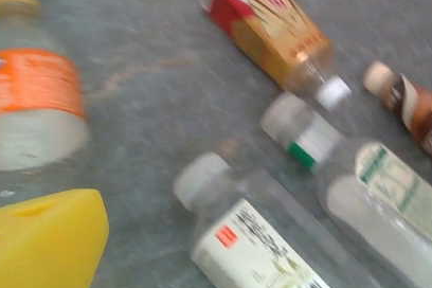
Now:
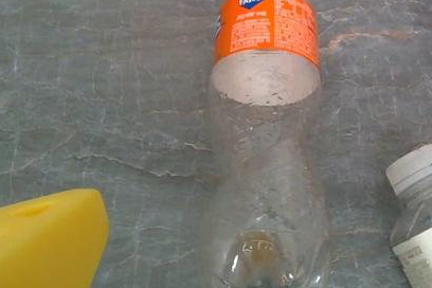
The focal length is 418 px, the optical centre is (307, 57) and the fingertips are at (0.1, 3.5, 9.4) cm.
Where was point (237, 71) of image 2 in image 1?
out of view
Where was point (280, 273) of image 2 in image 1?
out of view
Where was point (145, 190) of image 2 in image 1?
out of view
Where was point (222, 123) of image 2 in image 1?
out of view
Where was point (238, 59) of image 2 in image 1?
out of view
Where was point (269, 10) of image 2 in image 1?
[10, 71]
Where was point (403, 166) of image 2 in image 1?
[186, 182]
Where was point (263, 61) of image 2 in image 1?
[7, 125]
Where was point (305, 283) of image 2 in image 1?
out of view
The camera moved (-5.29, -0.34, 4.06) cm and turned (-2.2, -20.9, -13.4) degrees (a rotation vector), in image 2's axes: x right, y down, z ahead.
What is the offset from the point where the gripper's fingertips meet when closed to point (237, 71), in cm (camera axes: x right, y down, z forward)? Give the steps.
Same point in image 1: out of view, so can't triangulate
Depth ≈ 23.8 cm
Right of the camera = (x − centre x) × depth / focal length = (237 − 307) × 23.8 / 418 = -4.0 cm
Down from the camera = (y − centre y) × depth / focal length = (71 − 57) × 23.8 / 418 = 0.8 cm
From the fingertips = (right, down, depth) − fingertips = (-4.0, 0.8, 23.8) − (0.1, 3.5, 9.4) = (-4.1, -2.7, 14.4) cm
Between the fingers? no
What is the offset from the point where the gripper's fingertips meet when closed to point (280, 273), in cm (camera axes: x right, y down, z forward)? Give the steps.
Same point in image 1: out of view, so can't triangulate
Depth ≈ 18.6 cm
Right of the camera = (x − centre x) × depth / focal length = (280 − 307) × 18.6 / 418 = -1.2 cm
Down from the camera = (y − centre y) × depth / focal length = (273 − 57) × 18.6 / 418 = 9.6 cm
From the fingertips = (right, down, depth) − fingertips = (-1.2, 9.6, 18.6) − (0.1, 3.5, 9.4) = (-1.3, 6.1, 9.2) cm
Between the fingers? no
